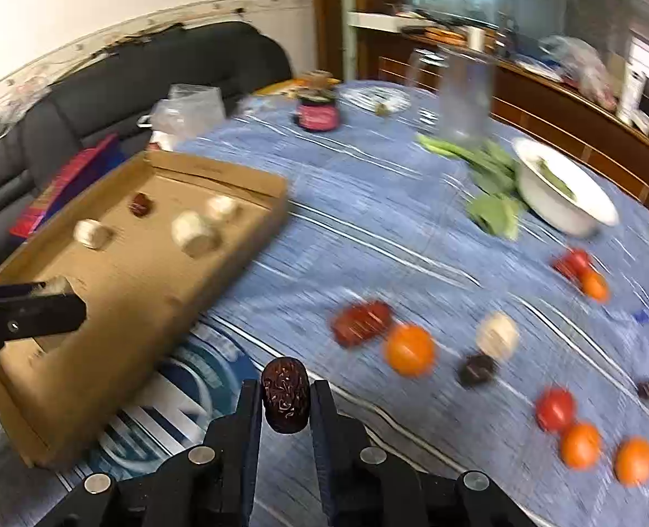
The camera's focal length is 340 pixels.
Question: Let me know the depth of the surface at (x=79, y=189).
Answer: 63.2 centimetres

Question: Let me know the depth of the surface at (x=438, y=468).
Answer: 16.8 centimetres

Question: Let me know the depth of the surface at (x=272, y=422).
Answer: 10.6 centimetres

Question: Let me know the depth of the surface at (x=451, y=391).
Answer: 20.4 centimetres

